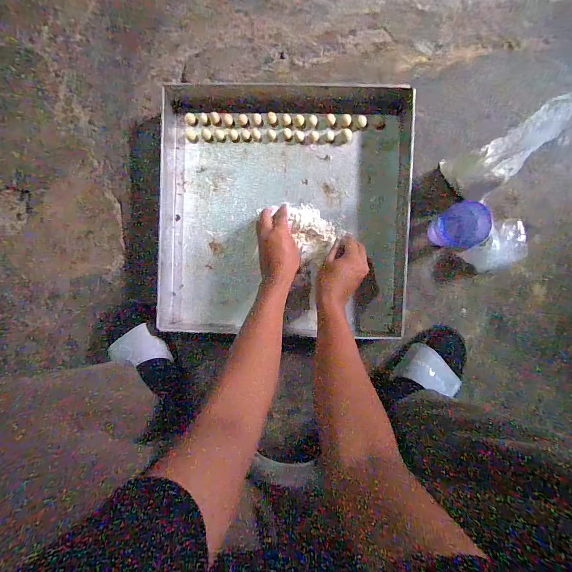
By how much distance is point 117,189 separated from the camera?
681 millimetres

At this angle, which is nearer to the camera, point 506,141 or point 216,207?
point 506,141

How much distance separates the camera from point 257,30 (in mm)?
643

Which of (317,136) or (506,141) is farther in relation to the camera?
(317,136)

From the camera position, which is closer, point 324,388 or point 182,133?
point 324,388

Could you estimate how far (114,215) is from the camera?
0.684 metres

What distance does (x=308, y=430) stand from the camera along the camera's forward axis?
1.440ft

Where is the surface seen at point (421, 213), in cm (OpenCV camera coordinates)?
(25.6, -13.6, 62.5)

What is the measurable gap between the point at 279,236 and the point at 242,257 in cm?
12.9

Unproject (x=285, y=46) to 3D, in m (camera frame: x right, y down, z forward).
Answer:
(0.000, -0.463, 0.641)

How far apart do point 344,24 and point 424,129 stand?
0.256m

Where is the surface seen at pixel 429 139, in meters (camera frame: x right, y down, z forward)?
(0.272, -0.278, 0.628)

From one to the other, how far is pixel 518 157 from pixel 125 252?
0.716 meters

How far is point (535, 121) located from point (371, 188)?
259mm

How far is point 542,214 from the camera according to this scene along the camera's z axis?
663mm

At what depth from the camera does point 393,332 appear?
629 mm

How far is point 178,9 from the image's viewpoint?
0.654 m

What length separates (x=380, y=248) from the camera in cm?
64.0

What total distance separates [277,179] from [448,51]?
1.299ft

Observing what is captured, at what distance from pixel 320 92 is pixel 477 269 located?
17.47 inches

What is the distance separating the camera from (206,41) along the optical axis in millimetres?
653
